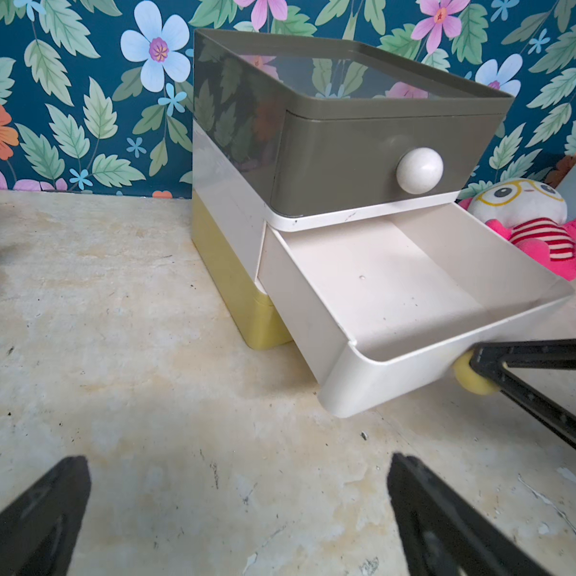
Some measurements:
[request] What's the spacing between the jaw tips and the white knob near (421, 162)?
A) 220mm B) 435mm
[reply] A)
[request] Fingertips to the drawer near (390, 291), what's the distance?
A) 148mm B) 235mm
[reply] B)
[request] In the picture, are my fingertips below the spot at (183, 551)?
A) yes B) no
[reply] B)
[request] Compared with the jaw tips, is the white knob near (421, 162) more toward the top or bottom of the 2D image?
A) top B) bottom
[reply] A)
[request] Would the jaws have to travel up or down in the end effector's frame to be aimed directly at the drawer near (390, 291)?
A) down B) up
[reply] A)
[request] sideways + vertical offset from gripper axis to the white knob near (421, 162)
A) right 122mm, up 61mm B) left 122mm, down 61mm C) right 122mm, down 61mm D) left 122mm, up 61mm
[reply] A)
